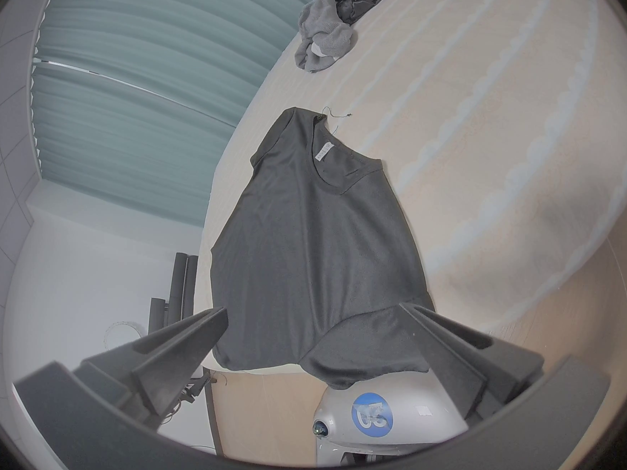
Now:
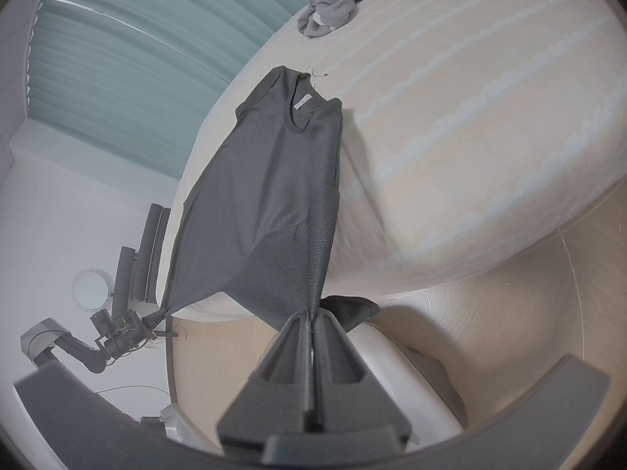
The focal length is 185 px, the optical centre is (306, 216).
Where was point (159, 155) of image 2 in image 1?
[177, 205]
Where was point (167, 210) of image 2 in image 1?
[193, 258]
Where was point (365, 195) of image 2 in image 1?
[442, 270]
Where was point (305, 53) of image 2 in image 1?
[313, 90]
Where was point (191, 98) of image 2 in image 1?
[200, 147]
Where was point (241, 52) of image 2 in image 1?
[240, 95]
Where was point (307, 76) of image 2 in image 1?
[323, 117]
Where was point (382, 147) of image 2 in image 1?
[450, 209]
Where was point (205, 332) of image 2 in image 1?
[246, 378]
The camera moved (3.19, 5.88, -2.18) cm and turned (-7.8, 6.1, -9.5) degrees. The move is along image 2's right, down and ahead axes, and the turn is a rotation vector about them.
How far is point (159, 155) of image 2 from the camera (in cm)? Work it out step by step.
Match in image 1: (177, 205)
Lens distortion: too large to triangulate
Depth by eye ≈ 184.5 cm
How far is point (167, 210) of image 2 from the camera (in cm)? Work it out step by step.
Match in image 1: (193, 258)
Lens distortion: too large to triangulate
Depth by eye ≈ 203.6 cm
